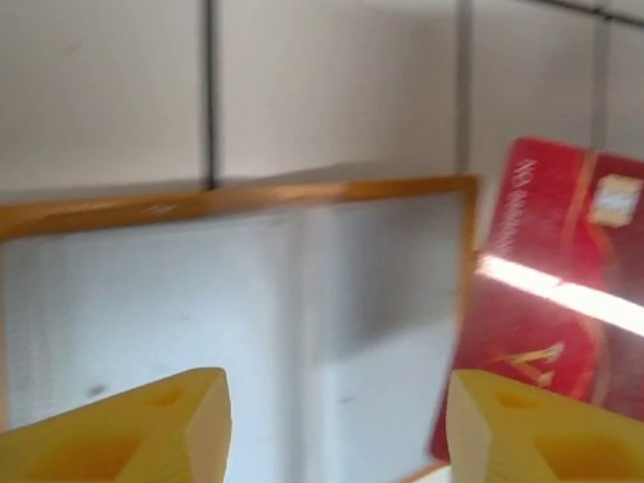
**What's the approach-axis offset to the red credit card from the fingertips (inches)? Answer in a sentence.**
Counting only the direction the gripper points, the red credit card is ahead of the jaw tips by 1.8 inches.

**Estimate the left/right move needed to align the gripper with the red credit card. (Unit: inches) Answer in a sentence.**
For the fingers to line up with the red credit card, the hand should shift 2.3 inches to the right.

